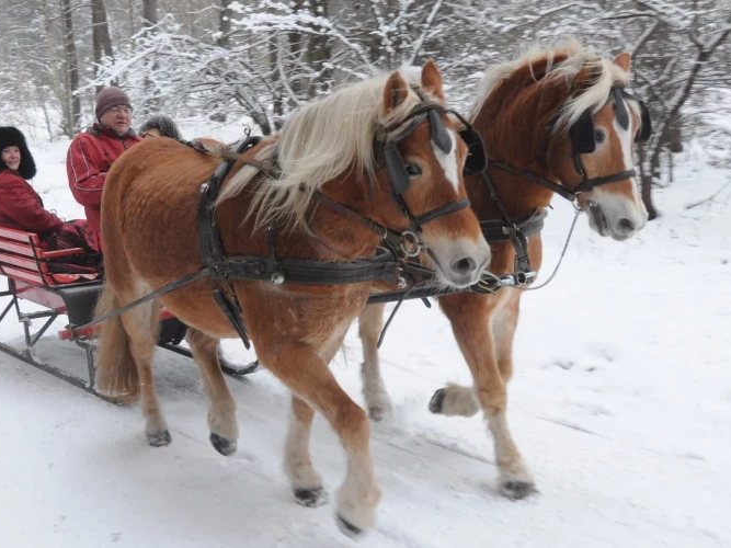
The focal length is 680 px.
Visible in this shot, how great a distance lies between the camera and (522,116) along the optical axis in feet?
10.7

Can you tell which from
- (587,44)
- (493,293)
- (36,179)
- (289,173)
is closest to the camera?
(289,173)

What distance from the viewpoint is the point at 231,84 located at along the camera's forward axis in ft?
25.8

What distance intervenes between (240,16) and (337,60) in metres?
2.20

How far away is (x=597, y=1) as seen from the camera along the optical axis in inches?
276

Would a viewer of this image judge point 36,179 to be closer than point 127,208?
No

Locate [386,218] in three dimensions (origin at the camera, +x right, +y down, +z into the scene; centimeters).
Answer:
(7, -19, 231)

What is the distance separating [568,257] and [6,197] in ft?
17.0

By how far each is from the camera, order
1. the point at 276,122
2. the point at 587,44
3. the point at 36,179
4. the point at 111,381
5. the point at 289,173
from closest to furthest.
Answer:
the point at 289,173 → the point at 111,381 → the point at 587,44 → the point at 276,122 → the point at 36,179

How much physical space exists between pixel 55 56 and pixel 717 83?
14.6 m

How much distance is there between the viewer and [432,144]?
84.3 inches

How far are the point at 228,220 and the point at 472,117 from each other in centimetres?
146

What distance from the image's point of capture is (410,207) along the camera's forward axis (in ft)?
7.18

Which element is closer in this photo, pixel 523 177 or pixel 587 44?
pixel 523 177

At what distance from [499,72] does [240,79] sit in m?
5.08

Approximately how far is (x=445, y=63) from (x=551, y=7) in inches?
46.8

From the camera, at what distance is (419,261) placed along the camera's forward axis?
270 cm

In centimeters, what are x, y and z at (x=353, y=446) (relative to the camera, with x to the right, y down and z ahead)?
(-5, 63, 250)

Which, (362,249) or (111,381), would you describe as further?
(111,381)

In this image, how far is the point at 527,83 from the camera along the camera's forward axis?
3.34 m

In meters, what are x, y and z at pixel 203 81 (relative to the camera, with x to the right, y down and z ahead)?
(-1.91, -2.26, 7.89)

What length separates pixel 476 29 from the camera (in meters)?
7.26

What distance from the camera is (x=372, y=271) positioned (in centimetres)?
258
